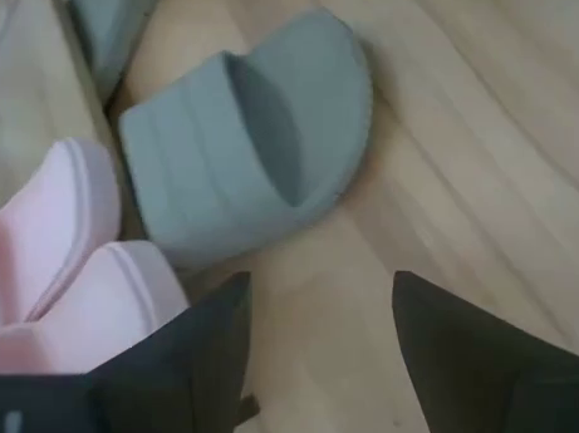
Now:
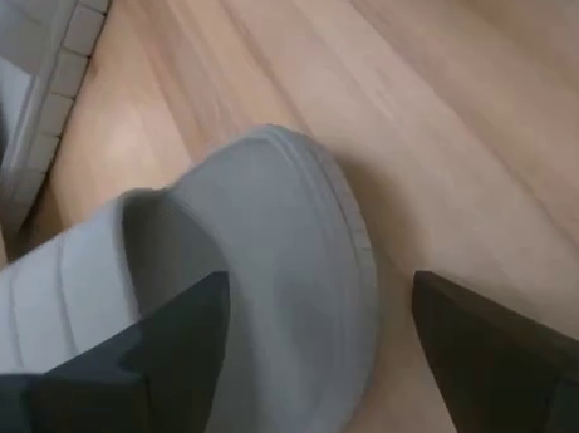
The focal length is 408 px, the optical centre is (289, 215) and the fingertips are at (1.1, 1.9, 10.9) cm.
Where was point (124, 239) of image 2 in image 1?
[231, 77]
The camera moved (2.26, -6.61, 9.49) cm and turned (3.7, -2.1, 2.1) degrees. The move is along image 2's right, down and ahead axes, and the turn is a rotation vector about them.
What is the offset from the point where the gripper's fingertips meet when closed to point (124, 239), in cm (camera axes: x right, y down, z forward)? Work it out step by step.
Match in image 1: (231, 77)
Lens distortion: small
With the camera's turn undone = (231, 77) rotated by (-3.7, 2.1, -2.1) degrees = (243, 108)
Disparity in y = 108 - 239 = -131 px
Pixels from centre = 108 - 215 = -107 px
Depth = (focal length * move down - pixels from centre * move ahead) / disparity = (408 * (-6.61) - (-107) * 9.49) / (-131) = (-2696.88 - (-1015.43)) / (-131) = -1681.45 / (-131) = 12.8 cm
Right of the camera = (x - centre x) * depth / focal length = (124 - 289) * 12.8 / 408 = -5.2 cm
Down from the camera = (y - centre y) * depth / focal length = (239 - 215) * 12.8 / 408 = 0.8 cm
Offset = (right, down, depth) - fingertips = (-5.2, 0.8, 12.8) - (1.1, 1.9, 10.9) = (-6.3, -1.1, 1.9) cm
Between the fingers? no
